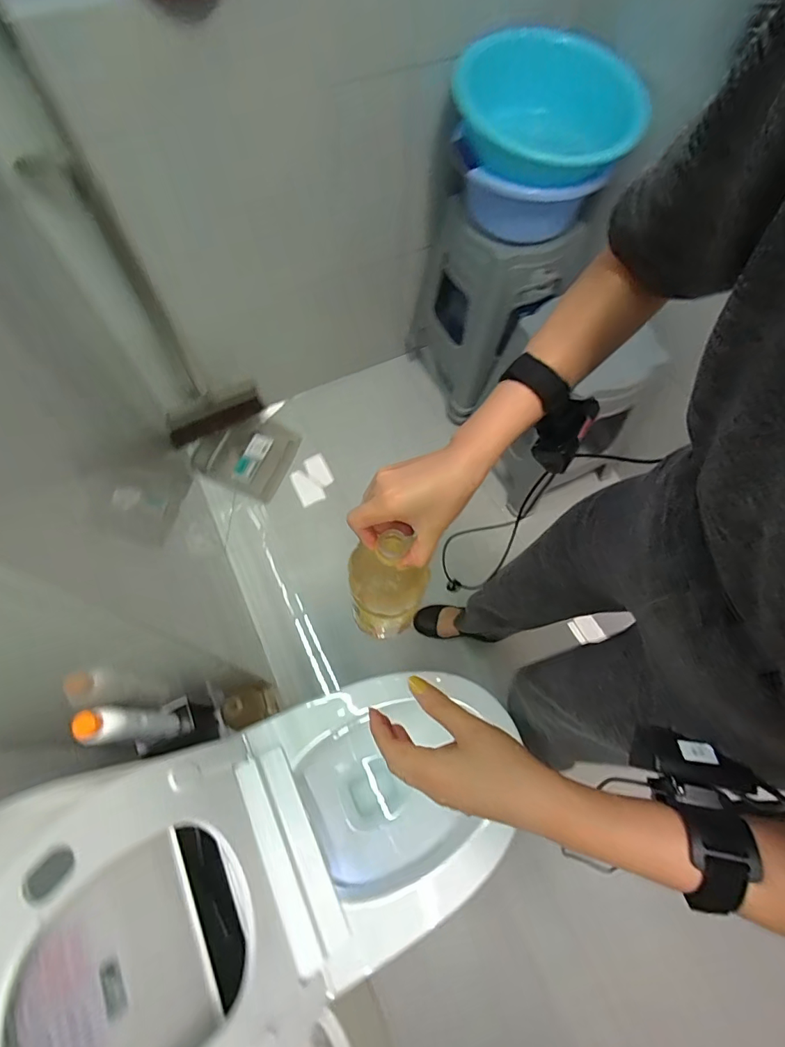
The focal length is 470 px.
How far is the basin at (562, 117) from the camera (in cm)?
95.6
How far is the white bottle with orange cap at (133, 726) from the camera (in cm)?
73.7
